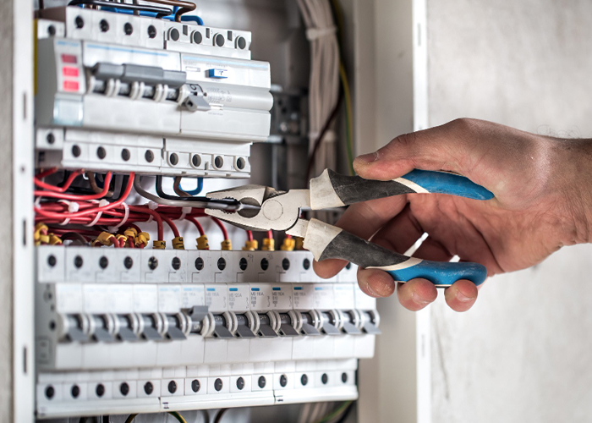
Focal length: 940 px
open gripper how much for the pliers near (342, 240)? Approximately 5.8 cm
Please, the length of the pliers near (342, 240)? Approximately 19.5 cm
